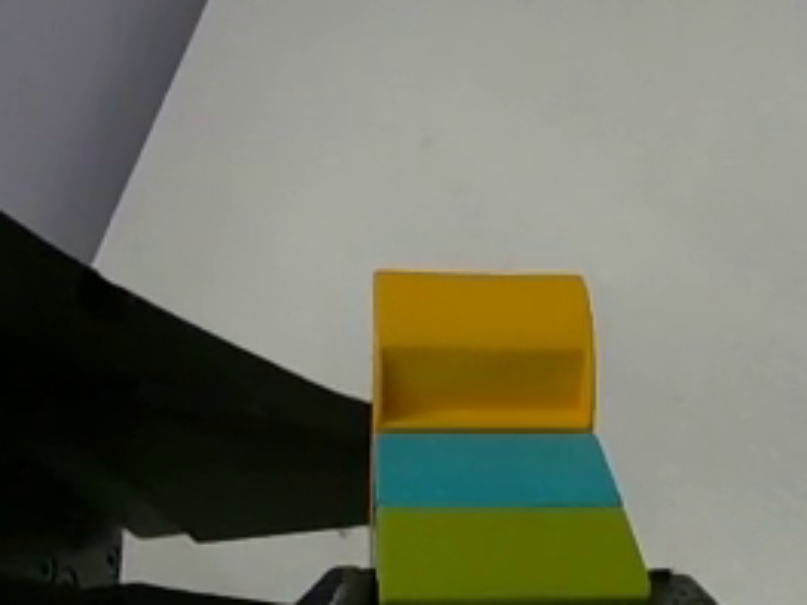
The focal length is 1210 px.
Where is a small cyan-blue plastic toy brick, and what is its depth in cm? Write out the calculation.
Location: (429, 472)
Edges: (377, 470), (609, 470)
Apparent size = 609 - 377 = 232 px
Physical size ≈ 3.1 cm
Distance from the camera = focal length * physical size / apparent size = 1210 * 3.1 / 232 = 16.2 cm
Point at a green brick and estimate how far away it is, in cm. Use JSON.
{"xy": [508, 603], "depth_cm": 13.6}
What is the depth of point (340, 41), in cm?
55.6
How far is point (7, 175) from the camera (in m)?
0.66
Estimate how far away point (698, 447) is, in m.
0.39
